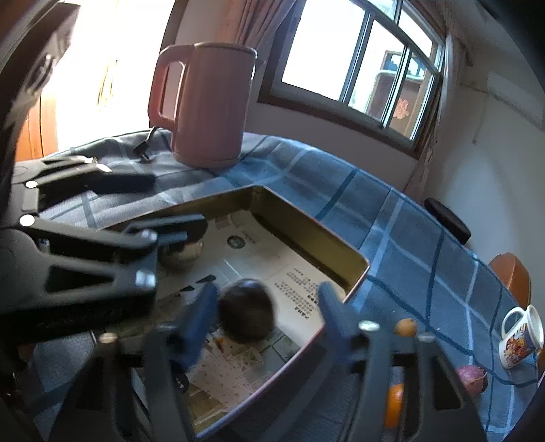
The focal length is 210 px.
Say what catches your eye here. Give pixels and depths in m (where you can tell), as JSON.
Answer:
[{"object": "purple fruit", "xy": [471, 376]}, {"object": "dark round fruit", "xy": [247, 311], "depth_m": 0.126}, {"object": "tray", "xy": [306, 231], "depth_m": 0.209}]

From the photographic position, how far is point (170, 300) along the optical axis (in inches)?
5.65

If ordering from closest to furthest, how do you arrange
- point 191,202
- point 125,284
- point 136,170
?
point 125,284 → point 191,202 → point 136,170

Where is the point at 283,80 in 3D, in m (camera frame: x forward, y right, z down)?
(0.982, 0.105, -0.898)

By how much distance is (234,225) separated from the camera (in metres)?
0.23

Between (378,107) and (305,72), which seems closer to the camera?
(305,72)

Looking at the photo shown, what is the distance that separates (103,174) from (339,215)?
30.0cm

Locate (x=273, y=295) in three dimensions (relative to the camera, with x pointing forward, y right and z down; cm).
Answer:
(17.3, 0.6, 5.4)

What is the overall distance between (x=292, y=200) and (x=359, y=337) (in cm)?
26.5

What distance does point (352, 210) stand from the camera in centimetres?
31.3

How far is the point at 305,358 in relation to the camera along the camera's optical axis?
5.22 inches

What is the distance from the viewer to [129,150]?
31.5 centimetres

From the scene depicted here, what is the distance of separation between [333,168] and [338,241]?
227mm

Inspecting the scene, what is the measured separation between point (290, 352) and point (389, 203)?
0.992ft

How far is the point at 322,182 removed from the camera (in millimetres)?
345

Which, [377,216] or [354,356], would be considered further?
[377,216]

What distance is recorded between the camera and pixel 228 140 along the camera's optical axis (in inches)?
13.34

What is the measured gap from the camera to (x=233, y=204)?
225 mm
